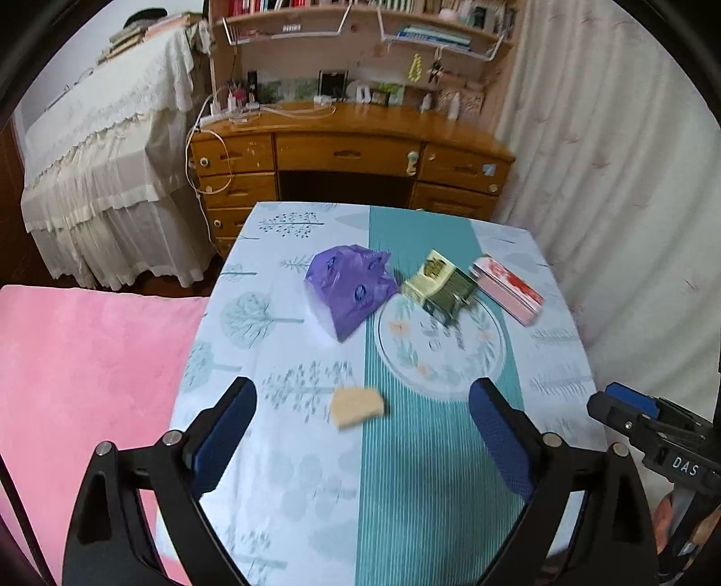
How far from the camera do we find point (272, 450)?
277 millimetres

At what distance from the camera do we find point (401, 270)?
0.460 meters

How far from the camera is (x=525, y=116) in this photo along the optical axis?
2.246 ft

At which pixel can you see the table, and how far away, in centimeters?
(293, 496), 24.7 centimeters

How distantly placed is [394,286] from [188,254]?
1055mm

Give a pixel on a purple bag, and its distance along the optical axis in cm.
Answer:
(349, 289), 36.0 cm

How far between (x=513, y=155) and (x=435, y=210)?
1.248 ft

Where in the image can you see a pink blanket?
(89, 370)

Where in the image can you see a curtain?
(608, 180)

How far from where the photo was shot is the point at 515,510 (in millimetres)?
237

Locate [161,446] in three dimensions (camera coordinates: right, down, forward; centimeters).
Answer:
(-6.1, 4.4, 6.2)

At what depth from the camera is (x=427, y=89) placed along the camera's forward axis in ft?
3.198

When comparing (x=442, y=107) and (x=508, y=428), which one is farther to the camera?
(x=442, y=107)

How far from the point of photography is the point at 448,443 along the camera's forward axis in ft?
0.974

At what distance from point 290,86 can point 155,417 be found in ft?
4.575

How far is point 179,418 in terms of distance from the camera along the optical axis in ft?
0.919

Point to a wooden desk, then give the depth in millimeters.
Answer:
(350, 149), 811 millimeters

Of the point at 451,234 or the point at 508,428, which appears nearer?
the point at 508,428

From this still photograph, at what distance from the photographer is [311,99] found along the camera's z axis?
1006 mm

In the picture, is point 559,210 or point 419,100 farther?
point 419,100

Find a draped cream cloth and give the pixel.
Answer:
(112, 157)

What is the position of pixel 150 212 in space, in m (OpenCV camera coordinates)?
(-0.846, -0.375, 0.842)

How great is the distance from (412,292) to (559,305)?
32.1 cm
